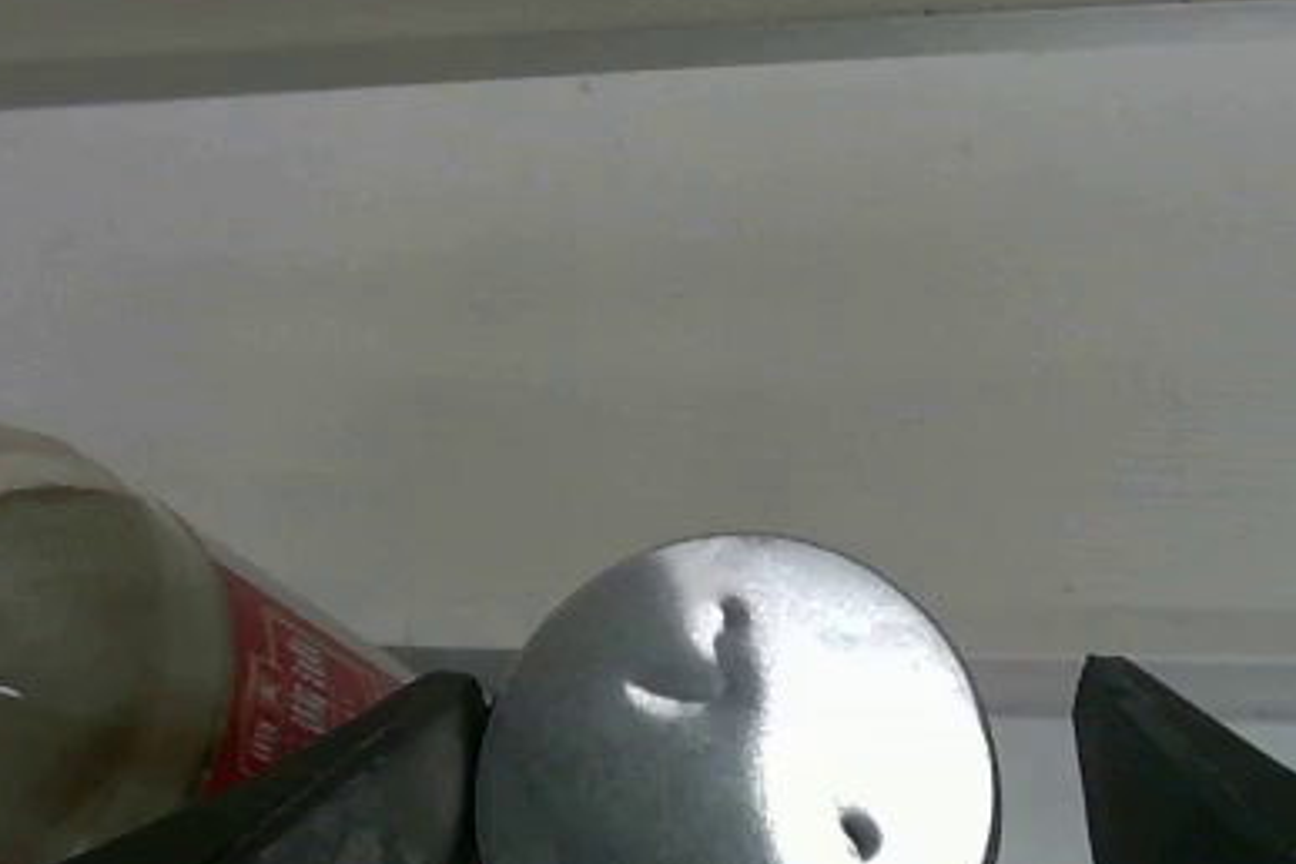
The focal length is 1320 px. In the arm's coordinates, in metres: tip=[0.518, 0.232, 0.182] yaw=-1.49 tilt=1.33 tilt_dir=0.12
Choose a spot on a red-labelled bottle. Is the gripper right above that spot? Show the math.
Red-labelled bottle: pixel (282, 681)
Going straight down, the gripper lands at: (779, 694)
Error right in the image ≈ -0.067 m
Error up in the image ≈ 0.008 m
Image right, in the arm's axes = (cos(yaw), sin(yaw)) = (cos(-1.49), sin(-1.49)) = (0.081, -0.997)
Image up, in the arm's axes = (-sin(yaw), cos(yaw)) = (0.997, 0.081)
Move = error right · image right + error up · image up = -0.067 · (0.081, -0.997) + 0.008 · (0.997, 0.081) = (0.003, 0.067) m
Target = tip + move = (0.518, 0.232) + (0.003, 0.067) = (0.521, 0.299) m
Length of the move = √(0.003² + 0.067²) = 0.067 m
Lined up (within 0.02 m)? 0.067 ≥ 0.02, so no
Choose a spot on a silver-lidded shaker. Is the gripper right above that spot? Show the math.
Silver-lidded shaker: pixel (718, 848)
Going straight down, the gripper lands at: (779, 694)
Error right in the image ≈ -0.002 m
Error up in the image ≈ -0.022 m
Image right, in the arm's axes = (cos(yaw), sin(yaw)) = (cos(-1.49), sin(-1.49)) = (0.081, -0.997)
Image up, in the arm's axes = (-sin(yaw), cos(yaw)) = (0.997, 0.081)
Move = error right · image right + error up · image up = -0.002 · (0.081, -0.997) + (-0.022) · (0.997, 0.081) = (-0.022, 0.000) m
Target = tip + move = (0.518, 0.232) + (-0.022, 0.000) = (0.496, 0.232) m
Length of the move = √((-0.022)² + 0.000²) = 0.022 m
Lined up (within 0.02 m)? 0.022 ≥ 0.02, so no
